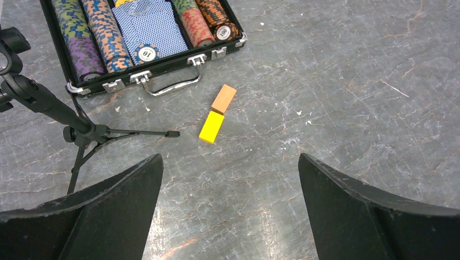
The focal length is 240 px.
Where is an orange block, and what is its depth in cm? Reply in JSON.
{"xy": [223, 99], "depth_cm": 40.3}
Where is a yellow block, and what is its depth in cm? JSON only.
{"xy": [211, 127], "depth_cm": 38.5}
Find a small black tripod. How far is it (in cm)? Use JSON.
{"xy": [81, 133], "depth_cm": 28.9}
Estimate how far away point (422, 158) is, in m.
0.45
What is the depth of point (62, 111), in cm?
23.1
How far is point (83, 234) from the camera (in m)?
0.07
